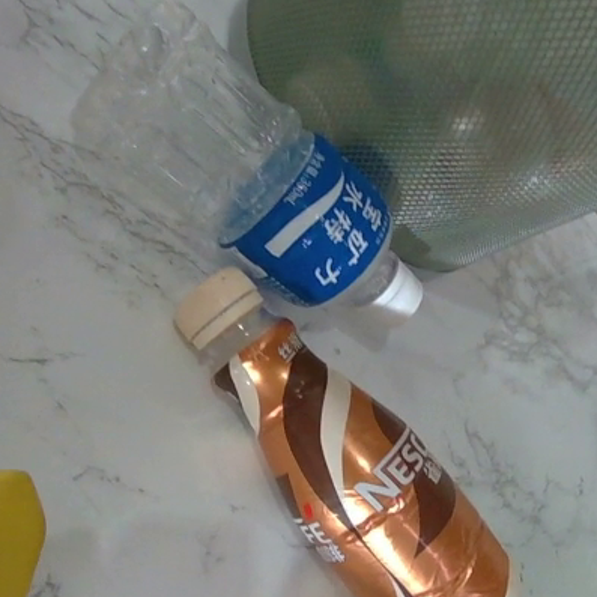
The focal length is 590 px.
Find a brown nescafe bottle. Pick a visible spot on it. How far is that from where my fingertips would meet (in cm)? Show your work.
Where the fingertips would meet: pixel (336, 505), depth ≈ 9.5 cm
Brown nescafe bottle: pixel (381, 512), depth ≈ 20.2 cm
Forward = object depth − fingertip depth = 20.2 − 9.5 = 10.7 cm
Right of the fingertips ≈ 1.7 cm
Down from the fingertips ≈ 3.6 cm
Straight-line distance = √(forward² + right² + down²) = √(10.7² + 1.7² + 3.6²) = 11.4 cm
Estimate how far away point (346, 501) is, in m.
0.203
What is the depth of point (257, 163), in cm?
21.4
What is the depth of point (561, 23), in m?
0.207
